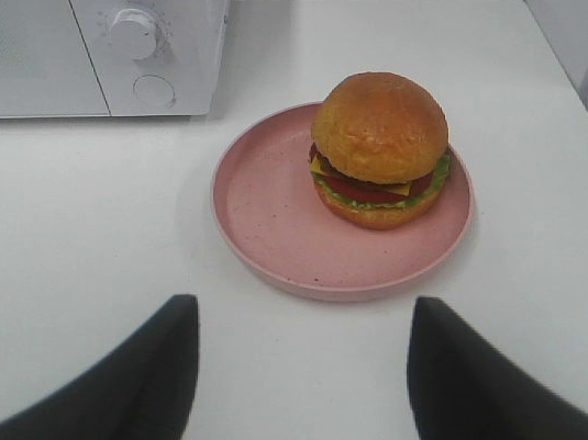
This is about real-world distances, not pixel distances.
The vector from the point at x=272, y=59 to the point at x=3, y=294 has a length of fourteen inches.
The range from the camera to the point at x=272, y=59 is twenty-four inches.
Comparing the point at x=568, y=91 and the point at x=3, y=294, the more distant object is the point at x=568, y=91.
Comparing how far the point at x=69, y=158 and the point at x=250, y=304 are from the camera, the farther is the point at x=69, y=158.
